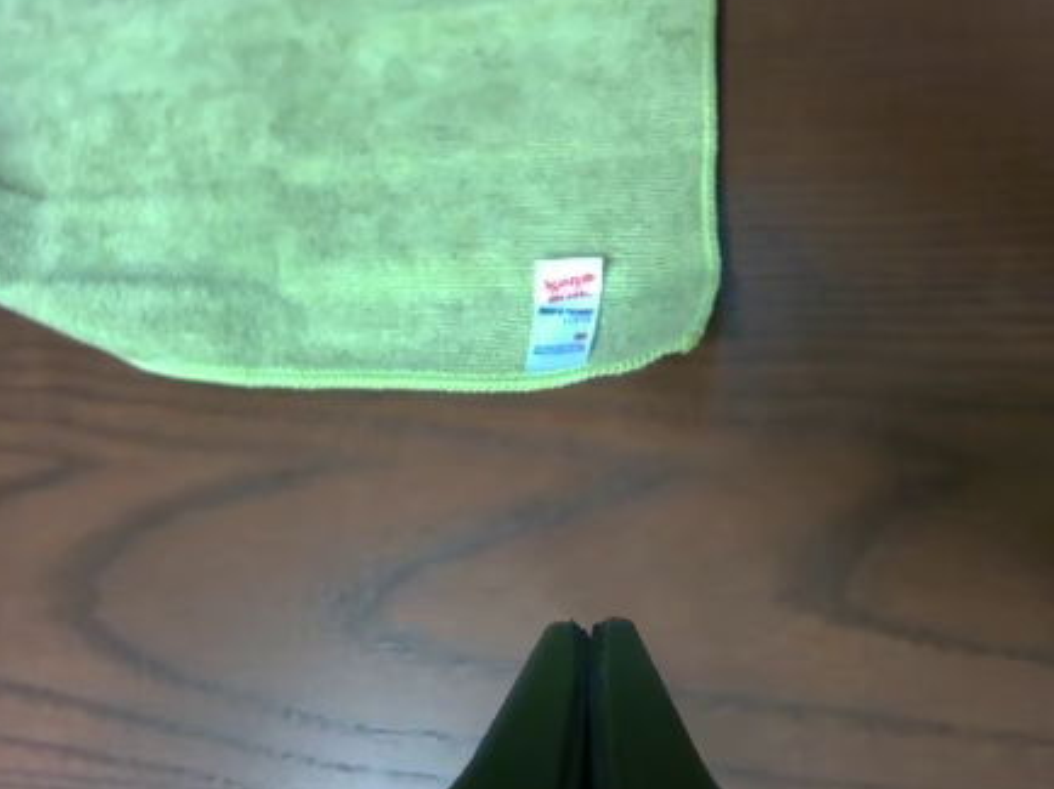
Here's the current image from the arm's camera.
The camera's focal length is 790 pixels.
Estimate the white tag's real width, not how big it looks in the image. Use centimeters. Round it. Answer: 2
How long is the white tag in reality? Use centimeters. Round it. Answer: 4
